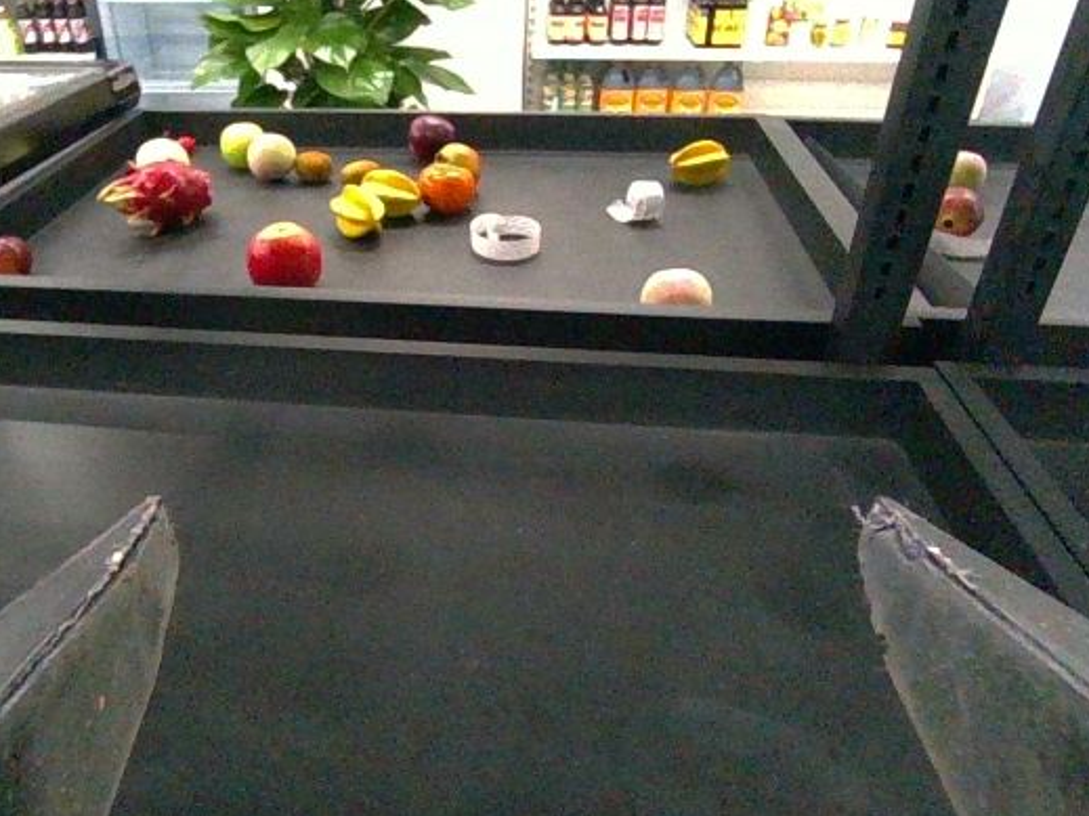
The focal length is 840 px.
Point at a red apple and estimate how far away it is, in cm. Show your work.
Position in the image: (284, 248)
Edge pixels: (248, 254), (319, 254)
Span in the image = 319 − 248 = 71 px
True span ≈ 9.4 cm
Depth = focal length × true span ÷ span in the image = 840 × 9.4 ÷ 71 = 111.2 cm
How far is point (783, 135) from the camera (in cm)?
144.3
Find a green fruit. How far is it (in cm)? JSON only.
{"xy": [242, 133], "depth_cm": 159.7}
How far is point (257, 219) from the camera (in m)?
1.362
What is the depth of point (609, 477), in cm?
75.5
